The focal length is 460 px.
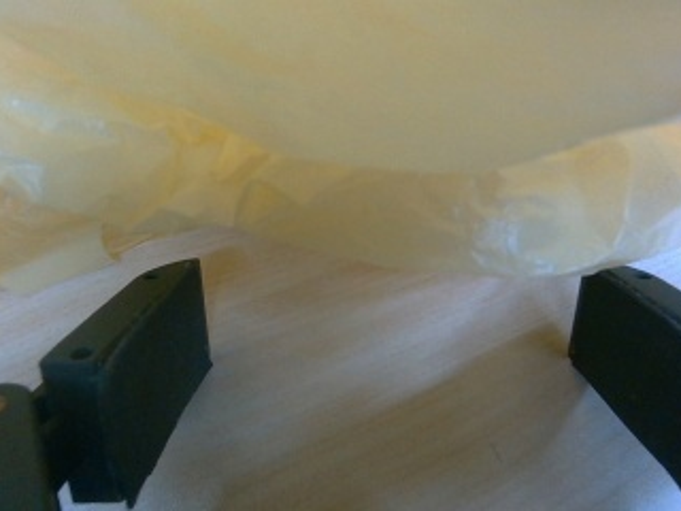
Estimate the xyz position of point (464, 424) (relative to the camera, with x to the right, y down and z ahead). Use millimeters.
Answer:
(27, 36, 98)

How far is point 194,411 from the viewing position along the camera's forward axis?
9.6 centimetres

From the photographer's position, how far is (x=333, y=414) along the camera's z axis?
0.326 feet

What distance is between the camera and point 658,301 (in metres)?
0.071

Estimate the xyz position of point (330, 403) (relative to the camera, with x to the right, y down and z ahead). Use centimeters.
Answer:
(-0.2, 3.2, 10.0)

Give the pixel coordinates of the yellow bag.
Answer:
(341, 118)

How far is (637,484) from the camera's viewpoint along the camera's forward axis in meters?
0.091

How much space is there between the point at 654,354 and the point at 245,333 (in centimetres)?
8.0

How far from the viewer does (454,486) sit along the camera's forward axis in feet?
0.303

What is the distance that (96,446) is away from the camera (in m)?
0.062

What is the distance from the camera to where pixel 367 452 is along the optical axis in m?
0.096

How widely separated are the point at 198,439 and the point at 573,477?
0.077m

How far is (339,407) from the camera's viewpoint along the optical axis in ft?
0.328

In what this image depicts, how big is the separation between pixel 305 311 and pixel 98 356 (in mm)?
55

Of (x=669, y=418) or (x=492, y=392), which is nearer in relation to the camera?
(x=669, y=418)

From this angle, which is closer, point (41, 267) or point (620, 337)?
point (620, 337)

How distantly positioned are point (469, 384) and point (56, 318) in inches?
3.47
